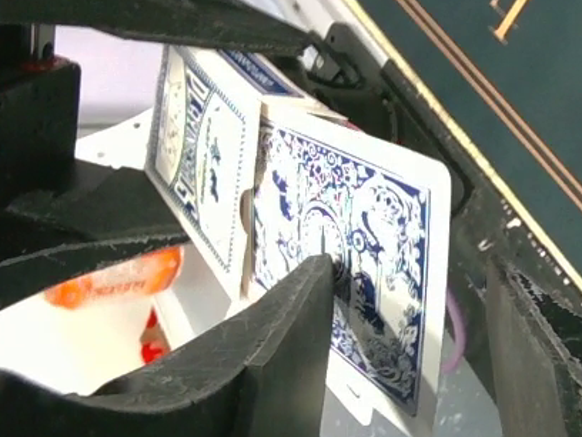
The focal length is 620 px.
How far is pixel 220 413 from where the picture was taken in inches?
2.68

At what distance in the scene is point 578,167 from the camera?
13.60 inches

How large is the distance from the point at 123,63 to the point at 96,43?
0.108 feet

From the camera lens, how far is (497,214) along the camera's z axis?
405 millimetres

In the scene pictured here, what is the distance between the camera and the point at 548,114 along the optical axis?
36.0cm

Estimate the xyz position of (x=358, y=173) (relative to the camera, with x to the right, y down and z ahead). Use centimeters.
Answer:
(1.5, -1.0, 13.9)

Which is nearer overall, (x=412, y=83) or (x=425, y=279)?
(x=425, y=279)

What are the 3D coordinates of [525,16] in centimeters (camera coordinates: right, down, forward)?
(14.6, -12.7, 36.4)

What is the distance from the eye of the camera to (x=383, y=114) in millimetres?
460

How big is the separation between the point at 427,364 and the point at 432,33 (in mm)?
355

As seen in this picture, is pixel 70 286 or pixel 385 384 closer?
pixel 385 384

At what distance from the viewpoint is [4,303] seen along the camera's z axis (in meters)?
0.207

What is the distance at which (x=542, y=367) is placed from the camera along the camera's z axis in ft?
0.254

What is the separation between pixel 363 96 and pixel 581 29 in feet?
0.569

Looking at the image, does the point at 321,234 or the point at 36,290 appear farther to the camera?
the point at 36,290

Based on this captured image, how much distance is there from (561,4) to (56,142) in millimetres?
283

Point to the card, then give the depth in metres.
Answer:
(363, 229), 0.140 metres

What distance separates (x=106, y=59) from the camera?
2.159 feet
